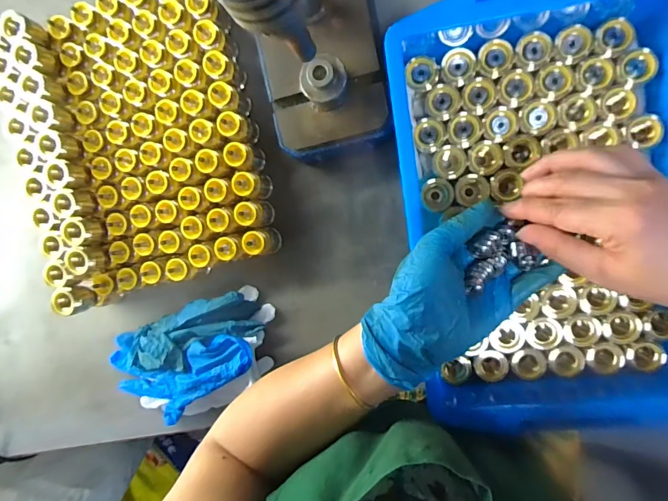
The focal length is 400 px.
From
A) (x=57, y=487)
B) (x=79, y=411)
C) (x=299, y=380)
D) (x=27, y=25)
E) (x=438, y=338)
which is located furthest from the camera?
(x=57, y=487)

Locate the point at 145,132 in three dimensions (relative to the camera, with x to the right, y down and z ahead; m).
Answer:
(-0.211, -0.132, 0.454)

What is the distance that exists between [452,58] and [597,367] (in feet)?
1.018

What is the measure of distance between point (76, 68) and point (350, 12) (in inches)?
12.32

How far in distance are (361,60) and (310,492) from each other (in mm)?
383

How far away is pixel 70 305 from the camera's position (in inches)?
17.80

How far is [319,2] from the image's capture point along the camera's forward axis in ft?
1.285

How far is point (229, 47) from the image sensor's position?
1.479 ft

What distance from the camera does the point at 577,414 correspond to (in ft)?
1.149

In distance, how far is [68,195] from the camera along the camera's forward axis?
445 mm

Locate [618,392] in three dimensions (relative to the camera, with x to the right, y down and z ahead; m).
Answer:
(0.258, 0.129, 0.362)

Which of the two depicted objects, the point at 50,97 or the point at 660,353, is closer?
the point at 660,353

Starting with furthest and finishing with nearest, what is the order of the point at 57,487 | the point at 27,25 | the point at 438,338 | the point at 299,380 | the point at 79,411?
1. the point at 57,487
2. the point at 79,411
3. the point at 27,25
4. the point at 299,380
5. the point at 438,338

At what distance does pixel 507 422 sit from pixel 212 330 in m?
0.323

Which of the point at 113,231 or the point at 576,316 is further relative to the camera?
the point at 113,231

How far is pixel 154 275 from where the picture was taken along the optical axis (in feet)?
1.497

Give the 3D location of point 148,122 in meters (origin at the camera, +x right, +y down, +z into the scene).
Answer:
(-0.207, -0.143, 0.452)

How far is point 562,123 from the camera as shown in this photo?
357mm

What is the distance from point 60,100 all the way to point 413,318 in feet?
1.526

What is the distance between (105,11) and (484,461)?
22.40 inches

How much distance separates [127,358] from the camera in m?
0.508

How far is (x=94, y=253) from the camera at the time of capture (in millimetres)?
456

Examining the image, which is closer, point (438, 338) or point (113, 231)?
point (438, 338)
